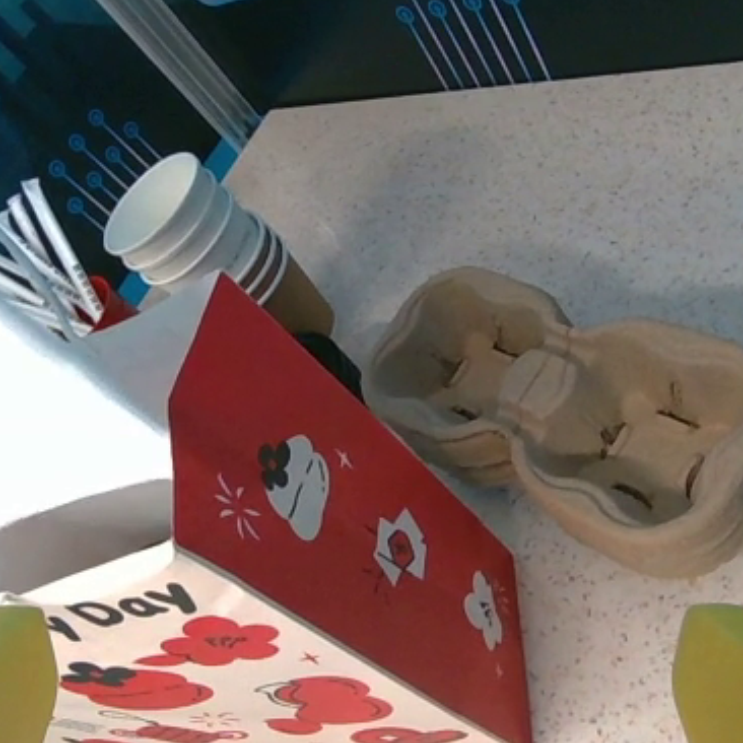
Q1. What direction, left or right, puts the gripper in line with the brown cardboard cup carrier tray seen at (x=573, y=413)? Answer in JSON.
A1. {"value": "right"}

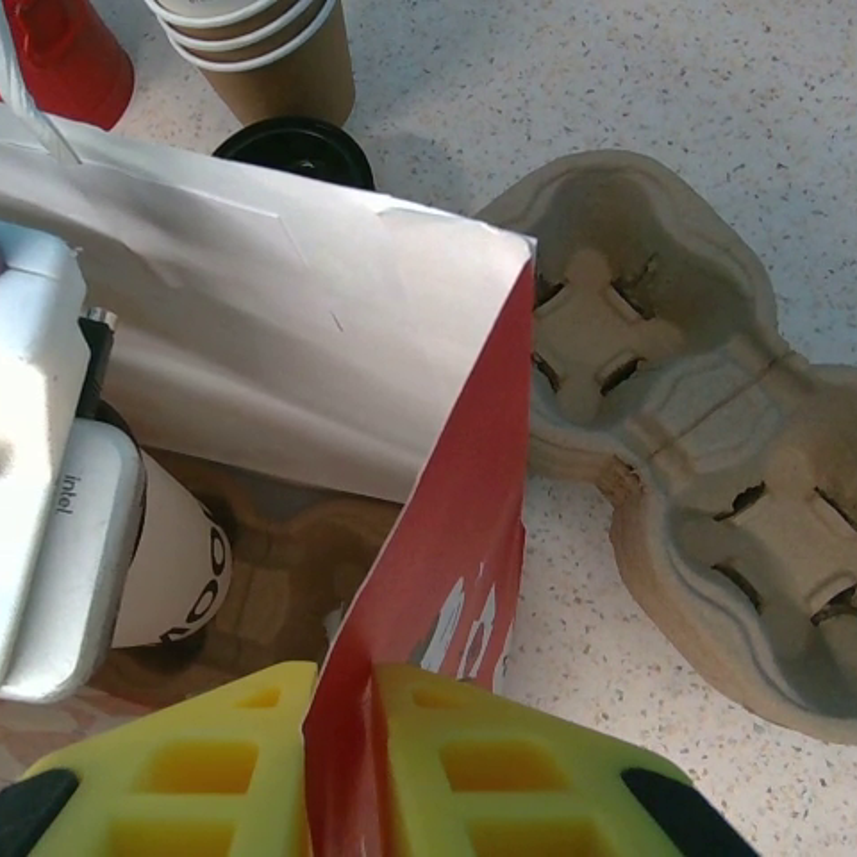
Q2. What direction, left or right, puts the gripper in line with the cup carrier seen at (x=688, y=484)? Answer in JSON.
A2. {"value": "right"}

